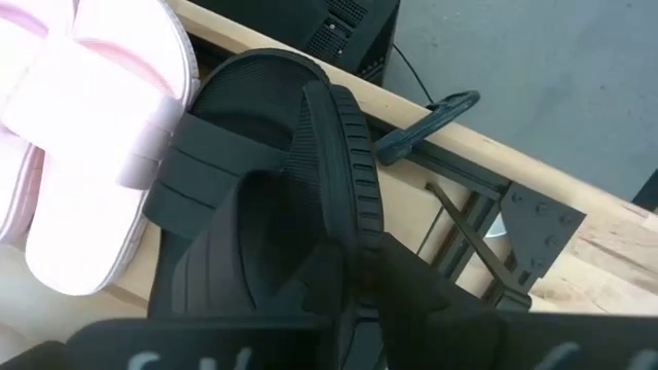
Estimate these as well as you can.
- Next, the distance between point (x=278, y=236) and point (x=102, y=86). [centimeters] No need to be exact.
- 17 cm
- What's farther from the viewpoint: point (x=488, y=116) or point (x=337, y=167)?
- Point (x=488, y=116)
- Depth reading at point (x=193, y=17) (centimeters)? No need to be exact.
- 28 cm
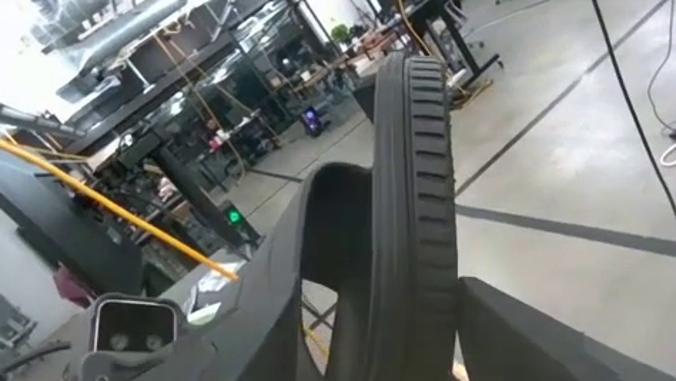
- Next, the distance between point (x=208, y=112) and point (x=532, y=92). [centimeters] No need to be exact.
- 377 cm
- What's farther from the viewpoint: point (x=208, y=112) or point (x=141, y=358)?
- Point (x=208, y=112)
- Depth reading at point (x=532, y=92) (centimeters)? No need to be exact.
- 355 cm
